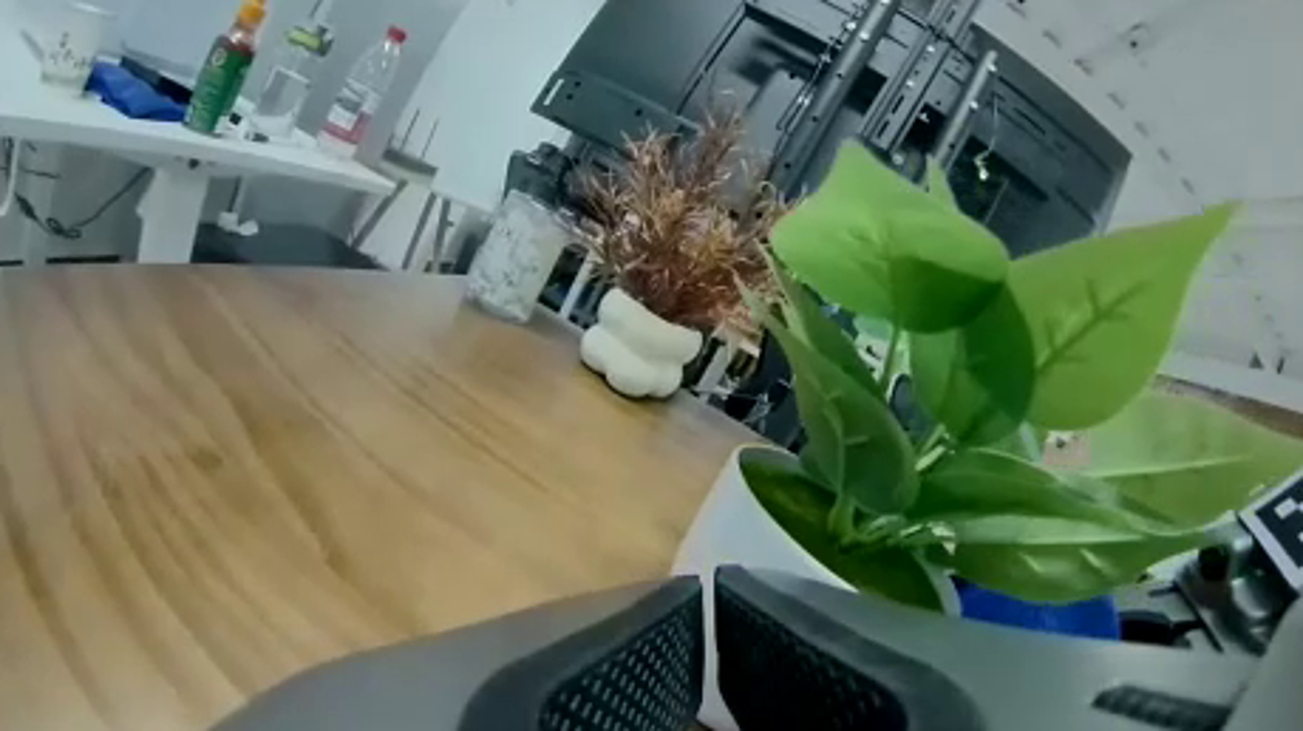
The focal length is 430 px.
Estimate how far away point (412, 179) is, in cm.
137.1
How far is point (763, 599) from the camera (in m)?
0.09
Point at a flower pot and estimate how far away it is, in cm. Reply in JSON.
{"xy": [638, 352], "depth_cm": 39.4}
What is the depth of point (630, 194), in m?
0.37
